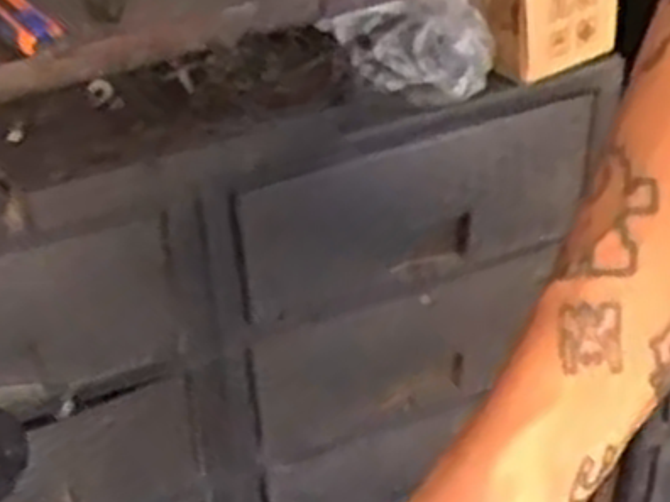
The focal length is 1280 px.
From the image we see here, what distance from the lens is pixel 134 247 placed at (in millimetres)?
946

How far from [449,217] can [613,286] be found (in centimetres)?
68.3

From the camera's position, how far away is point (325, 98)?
37.01 inches

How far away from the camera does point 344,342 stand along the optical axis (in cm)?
109.4

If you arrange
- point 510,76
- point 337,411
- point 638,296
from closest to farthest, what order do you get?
point 638,296 → point 510,76 → point 337,411

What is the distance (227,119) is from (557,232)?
1.170 feet

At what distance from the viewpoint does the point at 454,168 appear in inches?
40.96

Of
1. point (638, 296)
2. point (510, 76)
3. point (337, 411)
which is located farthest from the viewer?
point (337, 411)

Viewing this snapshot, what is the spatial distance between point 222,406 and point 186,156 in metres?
0.27

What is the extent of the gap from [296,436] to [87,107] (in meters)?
0.37

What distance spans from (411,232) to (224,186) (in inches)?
7.35

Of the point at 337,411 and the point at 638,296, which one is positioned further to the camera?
the point at 337,411

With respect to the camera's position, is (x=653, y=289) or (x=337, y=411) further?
(x=337, y=411)

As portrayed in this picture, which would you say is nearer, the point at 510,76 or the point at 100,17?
the point at 100,17

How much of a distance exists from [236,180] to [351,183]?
0.333ft

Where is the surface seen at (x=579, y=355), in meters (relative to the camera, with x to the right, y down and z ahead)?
(0.072, 0.031, 0.382)

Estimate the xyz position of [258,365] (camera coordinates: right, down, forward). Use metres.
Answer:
(-0.065, 0.097, 1.068)

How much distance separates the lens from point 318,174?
0.99 meters

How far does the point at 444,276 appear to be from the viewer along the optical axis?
109.8 cm

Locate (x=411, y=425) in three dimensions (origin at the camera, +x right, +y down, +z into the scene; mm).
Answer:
(71, 162, 1183)

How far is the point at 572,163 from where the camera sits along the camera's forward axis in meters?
1.09

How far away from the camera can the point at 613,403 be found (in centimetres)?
38.3

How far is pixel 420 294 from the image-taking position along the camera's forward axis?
43.31 inches
